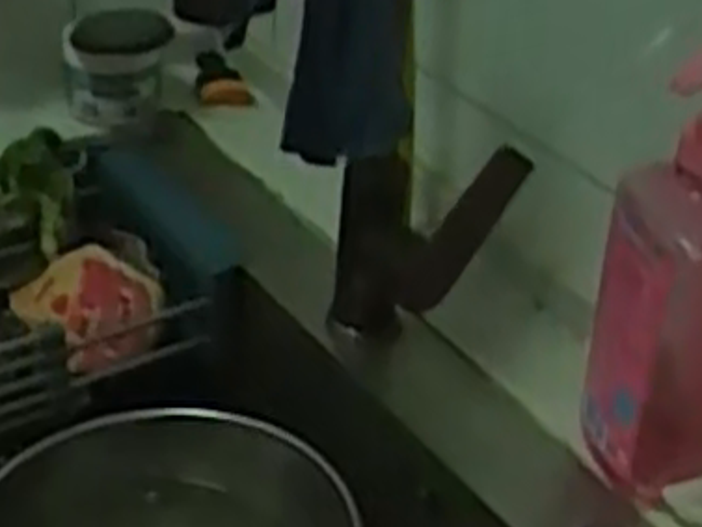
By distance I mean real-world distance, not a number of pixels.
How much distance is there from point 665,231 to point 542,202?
0.804 ft

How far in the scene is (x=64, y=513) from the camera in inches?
35.64

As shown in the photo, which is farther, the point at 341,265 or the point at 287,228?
the point at 287,228

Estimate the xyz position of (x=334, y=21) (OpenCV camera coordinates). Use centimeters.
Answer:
(-0.9, -12.2, 66.3)

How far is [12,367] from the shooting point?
89.1 centimetres

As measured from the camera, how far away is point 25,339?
0.883m

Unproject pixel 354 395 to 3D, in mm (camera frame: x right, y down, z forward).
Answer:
(2, 87, 859)

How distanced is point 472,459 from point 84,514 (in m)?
0.273

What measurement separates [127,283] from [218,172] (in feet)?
0.443

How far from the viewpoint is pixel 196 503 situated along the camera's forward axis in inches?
35.65

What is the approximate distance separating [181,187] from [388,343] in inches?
10.34

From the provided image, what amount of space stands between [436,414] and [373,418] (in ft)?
0.224

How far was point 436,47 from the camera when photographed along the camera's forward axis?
0.954m

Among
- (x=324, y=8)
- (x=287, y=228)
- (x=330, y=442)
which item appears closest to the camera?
(x=324, y=8)

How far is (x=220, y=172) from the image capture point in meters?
1.038

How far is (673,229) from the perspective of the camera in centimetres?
71.7

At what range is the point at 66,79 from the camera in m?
1.098

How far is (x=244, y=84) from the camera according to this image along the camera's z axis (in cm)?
113.6

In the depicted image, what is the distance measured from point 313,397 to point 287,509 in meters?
0.078

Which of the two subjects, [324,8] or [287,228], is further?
[287,228]

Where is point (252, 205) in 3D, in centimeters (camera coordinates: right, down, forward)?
(-7.9, -4.6, 104.3)

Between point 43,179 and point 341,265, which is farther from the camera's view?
point 43,179

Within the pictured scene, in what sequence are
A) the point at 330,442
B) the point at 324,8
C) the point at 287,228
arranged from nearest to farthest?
the point at 324,8 → the point at 330,442 → the point at 287,228
